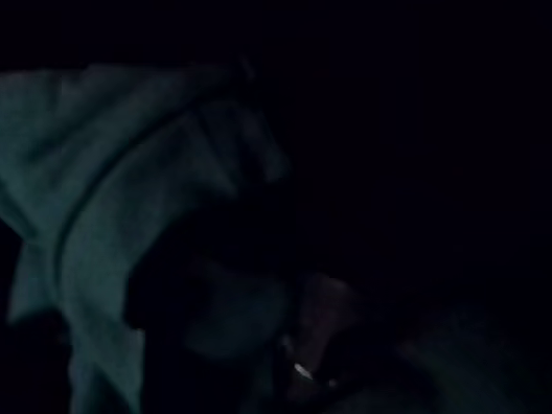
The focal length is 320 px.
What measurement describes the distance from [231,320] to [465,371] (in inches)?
1.84

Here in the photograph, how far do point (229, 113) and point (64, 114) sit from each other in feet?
0.117

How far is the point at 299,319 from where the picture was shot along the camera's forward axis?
0.230 feet

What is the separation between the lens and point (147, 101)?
66mm

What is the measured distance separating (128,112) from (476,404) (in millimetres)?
89

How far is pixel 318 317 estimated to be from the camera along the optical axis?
6.8 centimetres

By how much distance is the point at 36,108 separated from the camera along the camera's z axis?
0.223 feet

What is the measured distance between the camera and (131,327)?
0.068 metres

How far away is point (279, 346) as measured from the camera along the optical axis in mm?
71

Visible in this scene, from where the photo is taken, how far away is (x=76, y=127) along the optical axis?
67 millimetres

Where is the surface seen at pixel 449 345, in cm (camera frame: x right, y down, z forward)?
(3.4, 2.7, 6.3)

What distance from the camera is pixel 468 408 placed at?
60mm

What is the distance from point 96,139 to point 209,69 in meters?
0.028

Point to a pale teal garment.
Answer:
[105, 185]

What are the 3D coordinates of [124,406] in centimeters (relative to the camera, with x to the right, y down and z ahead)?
(-3.6, 4.7, 7.5)
